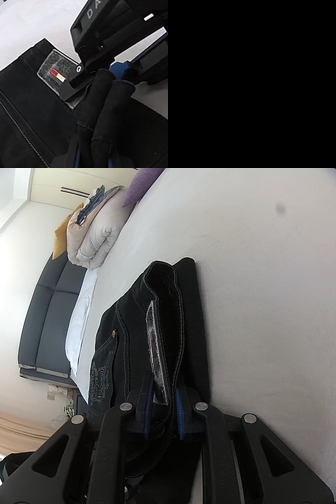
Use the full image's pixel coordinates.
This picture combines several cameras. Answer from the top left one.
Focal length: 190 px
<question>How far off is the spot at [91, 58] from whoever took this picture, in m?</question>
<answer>about 0.136 m</answer>
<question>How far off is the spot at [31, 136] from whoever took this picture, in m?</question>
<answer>about 0.170 m</answer>
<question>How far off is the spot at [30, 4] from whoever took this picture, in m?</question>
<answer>about 0.714 m</answer>
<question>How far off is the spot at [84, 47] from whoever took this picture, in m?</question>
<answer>about 0.121 m</answer>
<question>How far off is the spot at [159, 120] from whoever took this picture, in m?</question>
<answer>about 0.140 m</answer>
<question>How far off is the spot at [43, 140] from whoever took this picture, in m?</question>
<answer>about 0.164 m</answer>
